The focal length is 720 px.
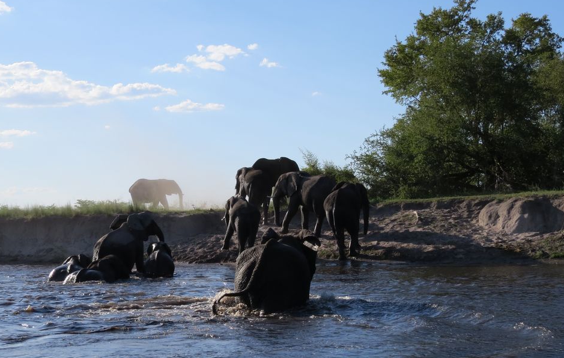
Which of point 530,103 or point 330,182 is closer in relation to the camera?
point 330,182

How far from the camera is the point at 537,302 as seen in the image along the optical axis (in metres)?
10.6

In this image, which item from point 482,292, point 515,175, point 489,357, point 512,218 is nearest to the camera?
point 489,357

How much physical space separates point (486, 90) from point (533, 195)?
674 cm

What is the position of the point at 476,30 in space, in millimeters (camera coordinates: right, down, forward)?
(8894, -6801, 32961)

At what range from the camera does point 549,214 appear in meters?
18.9

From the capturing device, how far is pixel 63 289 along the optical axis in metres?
13.4

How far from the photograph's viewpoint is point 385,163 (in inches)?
1031

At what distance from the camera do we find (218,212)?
24648 millimetres

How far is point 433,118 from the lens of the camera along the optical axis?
25.7 m

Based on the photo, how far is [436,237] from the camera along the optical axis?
741 inches

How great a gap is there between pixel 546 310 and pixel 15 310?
7.79 m

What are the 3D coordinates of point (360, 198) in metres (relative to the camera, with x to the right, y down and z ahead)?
(2.07, 0.53, 19.05)

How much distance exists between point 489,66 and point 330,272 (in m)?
13.1

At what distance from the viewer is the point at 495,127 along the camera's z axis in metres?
25.9

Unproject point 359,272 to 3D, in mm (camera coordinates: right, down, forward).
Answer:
(1701, 2044, 15731)

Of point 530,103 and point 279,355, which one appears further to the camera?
point 530,103

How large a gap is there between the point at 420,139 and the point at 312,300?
15.9m

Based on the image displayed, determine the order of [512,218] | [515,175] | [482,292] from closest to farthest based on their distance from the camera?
[482,292]
[512,218]
[515,175]

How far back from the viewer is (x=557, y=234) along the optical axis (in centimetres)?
1785

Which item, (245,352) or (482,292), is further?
(482,292)

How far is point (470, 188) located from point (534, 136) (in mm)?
2875

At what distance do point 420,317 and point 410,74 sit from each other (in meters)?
26.7
